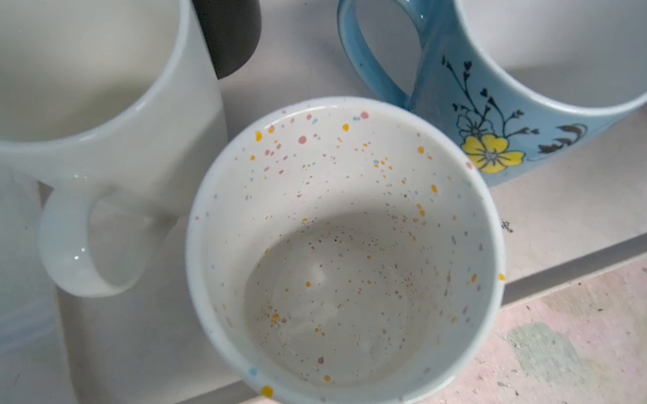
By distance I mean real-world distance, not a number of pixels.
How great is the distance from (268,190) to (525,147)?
0.10m

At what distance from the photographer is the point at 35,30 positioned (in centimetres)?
14.1

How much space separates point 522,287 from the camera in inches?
7.68

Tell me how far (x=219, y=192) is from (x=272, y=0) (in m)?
0.19

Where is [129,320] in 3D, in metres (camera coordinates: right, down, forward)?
(-0.103, 0.060, 0.179)

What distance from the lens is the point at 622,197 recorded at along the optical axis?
21.7 centimetres

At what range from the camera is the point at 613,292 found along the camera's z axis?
199 millimetres

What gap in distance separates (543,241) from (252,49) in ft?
0.70

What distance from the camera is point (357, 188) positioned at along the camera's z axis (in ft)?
0.42

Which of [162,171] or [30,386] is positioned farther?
[30,386]

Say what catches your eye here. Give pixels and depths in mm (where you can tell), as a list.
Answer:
- cream tray (600, 217): 212 mm
- speckled white mug (345, 258)

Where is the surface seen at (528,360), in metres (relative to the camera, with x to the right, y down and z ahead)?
(0.122, 0.088, 0.185)

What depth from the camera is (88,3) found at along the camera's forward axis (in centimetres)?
14.5

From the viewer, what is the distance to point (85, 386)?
170 mm

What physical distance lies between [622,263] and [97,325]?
299 millimetres

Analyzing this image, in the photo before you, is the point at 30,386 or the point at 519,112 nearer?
the point at 519,112

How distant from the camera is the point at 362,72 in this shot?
173 millimetres
